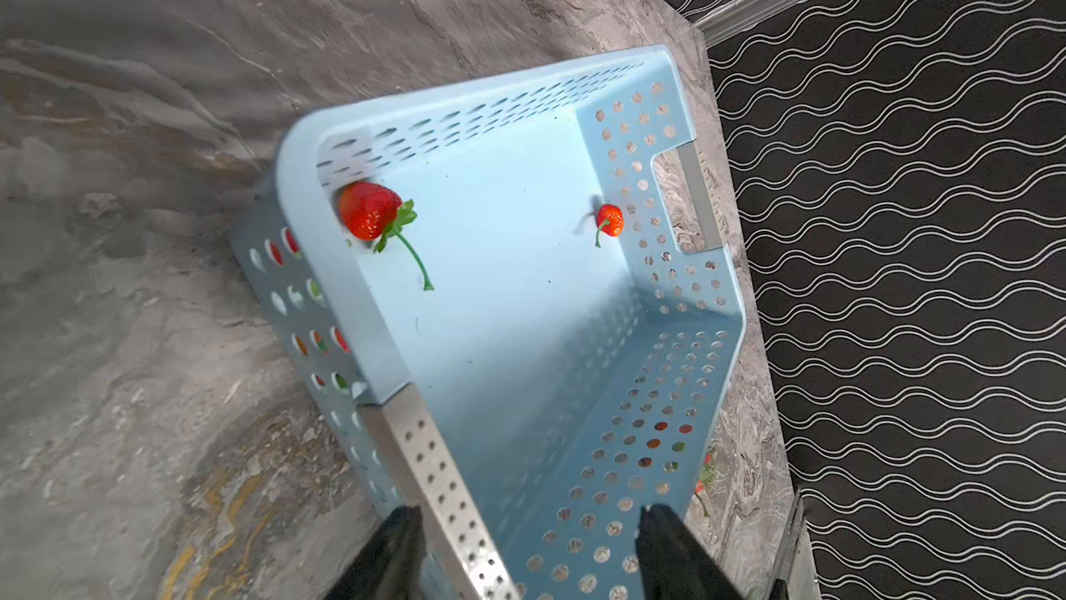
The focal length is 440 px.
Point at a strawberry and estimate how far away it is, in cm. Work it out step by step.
Position in the image: (373, 211)
Edges: (378, 252), (413, 204)
Size in the image = sqrt((413 - 378)^2 + (252 - 204)^2) = 59 px
Physical size ≈ 2.6 cm
Distance = focal length * physical size / size in the image = 440 * 2.6 / 59 = 19.4 cm
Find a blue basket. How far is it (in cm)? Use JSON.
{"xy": [565, 352], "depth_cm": 30.2}
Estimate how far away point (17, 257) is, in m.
0.120
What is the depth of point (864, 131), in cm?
63.5
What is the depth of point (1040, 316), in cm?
54.5
